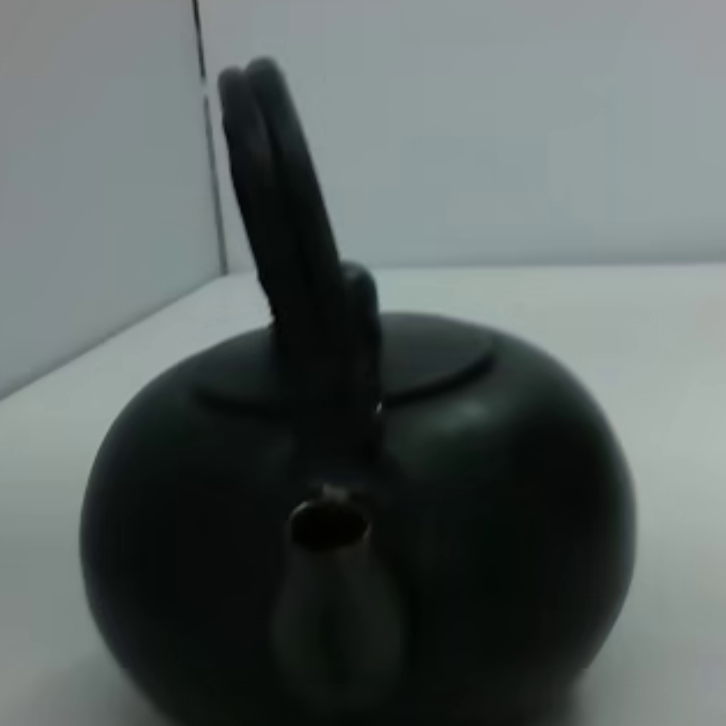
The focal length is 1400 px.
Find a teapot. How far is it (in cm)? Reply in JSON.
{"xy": [357, 516], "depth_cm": 25.0}
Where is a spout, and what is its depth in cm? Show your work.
Location: (336, 616)
Endpoints: (278, 604), (401, 604)
Size in the image = 401 − 278 = 123 px
Real size ≈ 2.5 cm
Distance = focal length × real size / size in the image = 1400 × 2.5 / 123 = 28.5 cm
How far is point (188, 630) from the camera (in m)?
0.309
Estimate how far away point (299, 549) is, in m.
0.251
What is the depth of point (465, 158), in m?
0.777
